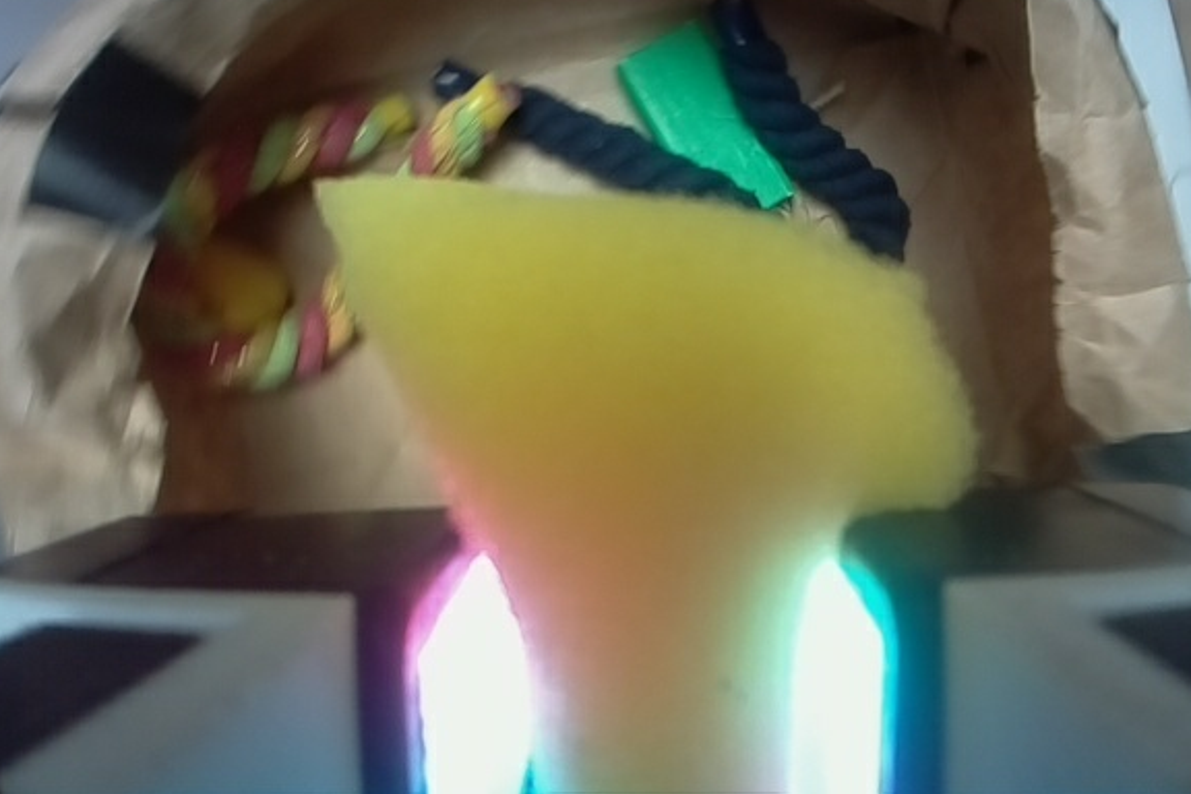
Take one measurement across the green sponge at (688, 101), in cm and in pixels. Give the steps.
Actual size ~ 4.5 cm
Edge pixels: (655, 39), (734, 184)
Apparent size = sqrt((734 - 655)**2 + (184 - 39)**2) = 165 px
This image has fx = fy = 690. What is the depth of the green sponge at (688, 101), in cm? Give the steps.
Depth = focal length * actual size / apparent size = 690 * 4.5 / 165 = 18.8 cm
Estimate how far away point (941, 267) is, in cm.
18.8
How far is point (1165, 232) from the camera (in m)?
0.109
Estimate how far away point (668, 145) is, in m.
0.181
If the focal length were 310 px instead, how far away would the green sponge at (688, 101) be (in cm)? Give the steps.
Depth = focal length * actual size / apparent size = 310 * 4.5 / 165 = 8.5 cm
